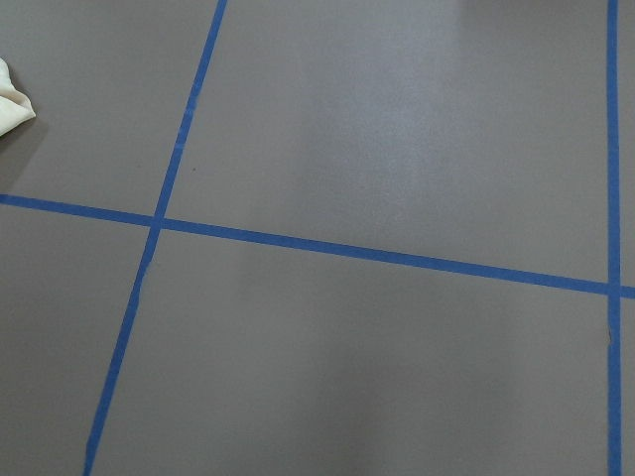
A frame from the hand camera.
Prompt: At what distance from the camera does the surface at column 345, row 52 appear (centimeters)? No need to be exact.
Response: 46 cm

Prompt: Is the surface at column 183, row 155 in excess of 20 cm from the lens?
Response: yes

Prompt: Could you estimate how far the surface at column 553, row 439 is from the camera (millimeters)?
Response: 351 mm

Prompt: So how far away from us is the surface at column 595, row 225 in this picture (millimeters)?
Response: 398 mm

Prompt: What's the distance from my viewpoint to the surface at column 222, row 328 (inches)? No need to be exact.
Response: 15 in

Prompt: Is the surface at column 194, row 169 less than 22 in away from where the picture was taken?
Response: yes

